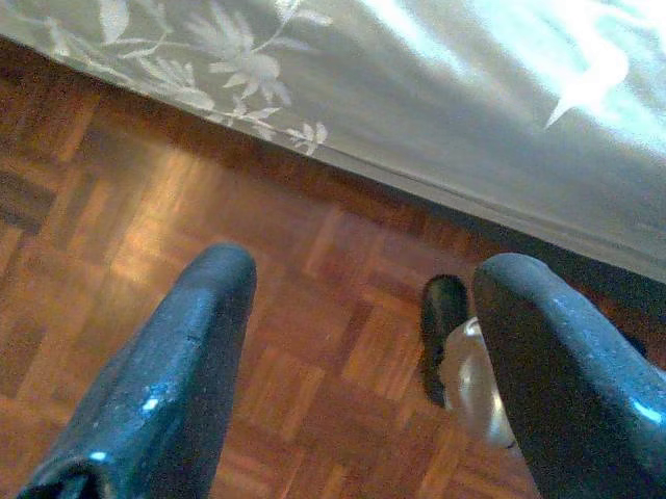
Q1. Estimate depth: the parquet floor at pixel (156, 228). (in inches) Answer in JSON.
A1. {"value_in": 26.1}

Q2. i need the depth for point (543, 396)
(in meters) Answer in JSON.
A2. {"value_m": 0.073}

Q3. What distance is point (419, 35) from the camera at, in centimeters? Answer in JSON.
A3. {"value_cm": 25.8}

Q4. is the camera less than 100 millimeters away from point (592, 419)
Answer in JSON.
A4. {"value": true}

